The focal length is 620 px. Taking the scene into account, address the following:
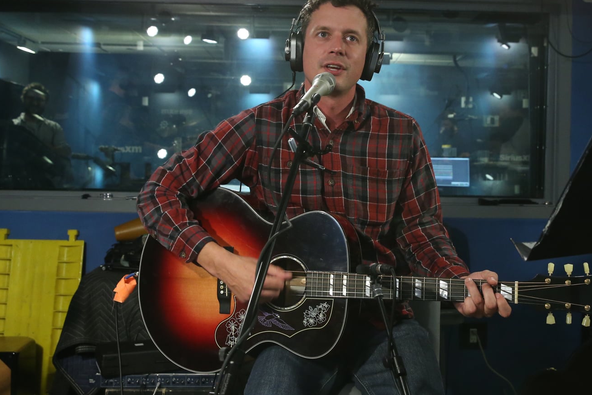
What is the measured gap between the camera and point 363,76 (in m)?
2.13

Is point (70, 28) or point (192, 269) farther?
point (70, 28)

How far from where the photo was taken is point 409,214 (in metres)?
2.17

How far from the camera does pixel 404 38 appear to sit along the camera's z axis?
144 inches

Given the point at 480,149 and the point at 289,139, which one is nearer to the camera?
the point at 289,139

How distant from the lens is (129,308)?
9.77 ft

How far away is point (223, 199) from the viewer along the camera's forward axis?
6.90 ft

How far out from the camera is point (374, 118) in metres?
2.19

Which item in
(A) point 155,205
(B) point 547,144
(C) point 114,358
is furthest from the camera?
(B) point 547,144

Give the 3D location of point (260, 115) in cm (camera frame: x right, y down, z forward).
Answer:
(-12, -29, 219)

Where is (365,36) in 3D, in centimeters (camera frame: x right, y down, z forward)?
(24, -55, 209)

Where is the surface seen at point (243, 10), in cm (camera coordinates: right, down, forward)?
(-30, -109, 360)

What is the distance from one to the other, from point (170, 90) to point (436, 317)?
2229 mm

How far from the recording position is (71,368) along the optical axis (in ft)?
9.36

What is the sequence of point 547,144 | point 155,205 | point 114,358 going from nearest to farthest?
point 155,205
point 114,358
point 547,144

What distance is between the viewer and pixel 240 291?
1.90 m

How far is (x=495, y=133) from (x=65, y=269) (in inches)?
99.6

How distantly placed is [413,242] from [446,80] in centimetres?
183

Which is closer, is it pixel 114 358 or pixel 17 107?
pixel 114 358

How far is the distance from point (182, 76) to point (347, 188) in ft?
6.37

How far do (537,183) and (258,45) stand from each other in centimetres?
185

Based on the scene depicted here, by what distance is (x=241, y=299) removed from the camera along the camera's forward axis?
6.30 ft

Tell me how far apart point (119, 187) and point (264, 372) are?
2144mm
